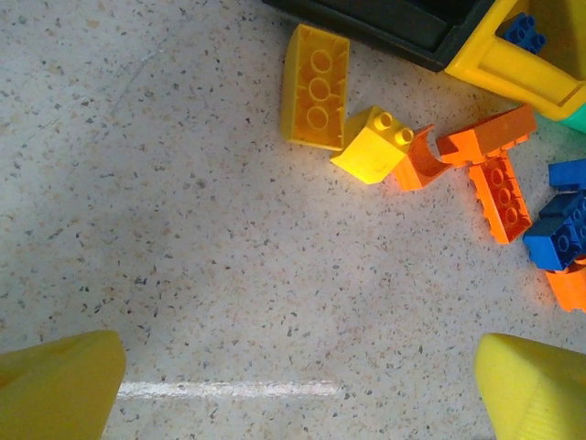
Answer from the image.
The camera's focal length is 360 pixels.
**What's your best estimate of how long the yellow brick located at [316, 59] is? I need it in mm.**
64

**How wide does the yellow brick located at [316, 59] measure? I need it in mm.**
35

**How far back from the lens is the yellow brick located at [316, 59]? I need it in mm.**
195

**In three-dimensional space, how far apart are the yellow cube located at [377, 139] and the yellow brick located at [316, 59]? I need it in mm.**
56

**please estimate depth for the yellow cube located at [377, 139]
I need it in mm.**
200

